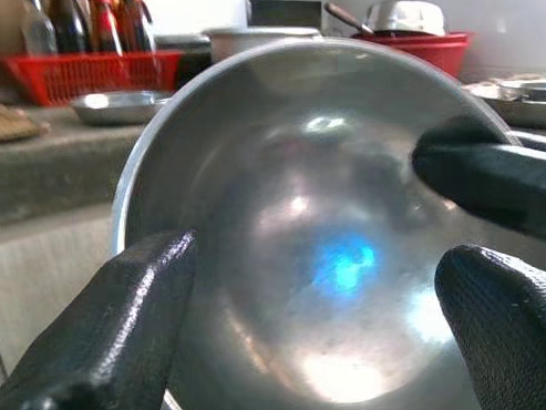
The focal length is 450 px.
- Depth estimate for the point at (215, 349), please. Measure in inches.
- Estimated at 6.0 in.
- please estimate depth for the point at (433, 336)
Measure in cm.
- Approximately 16.0 cm.
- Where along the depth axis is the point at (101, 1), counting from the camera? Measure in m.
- Close to 0.853 m.
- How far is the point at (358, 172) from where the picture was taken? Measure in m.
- About 0.179 m.
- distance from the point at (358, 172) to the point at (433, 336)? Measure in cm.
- 6.8 cm or so.
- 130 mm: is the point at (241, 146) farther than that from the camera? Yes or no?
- yes
